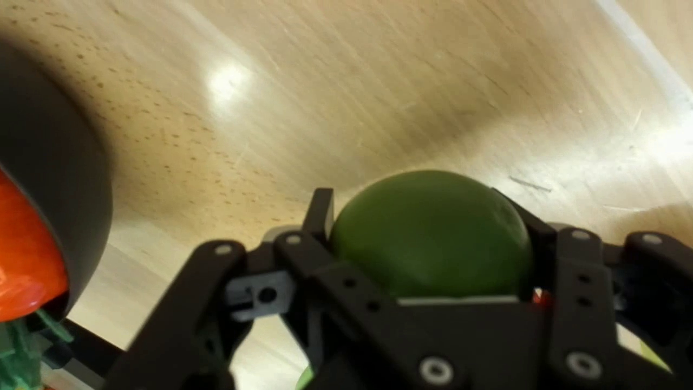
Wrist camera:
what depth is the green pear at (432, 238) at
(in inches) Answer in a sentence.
The camera sees the green pear at (432, 238) at a depth of 4.4 in.
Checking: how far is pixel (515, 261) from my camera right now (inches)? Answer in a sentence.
The distance from the camera to pixel (515, 261) is 4.5 in.
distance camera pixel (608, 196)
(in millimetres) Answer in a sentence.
The z-distance from the camera to pixel (608, 196) is 161 mm.
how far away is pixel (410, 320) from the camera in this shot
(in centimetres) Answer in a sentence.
The distance between the lens and pixel (410, 320) is 7.7 cm.
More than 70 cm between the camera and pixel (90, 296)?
no
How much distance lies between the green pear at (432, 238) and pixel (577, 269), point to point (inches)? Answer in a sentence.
The straight-line distance between the green pear at (432, 238) and pixel (577, 269) is 1.4 in.
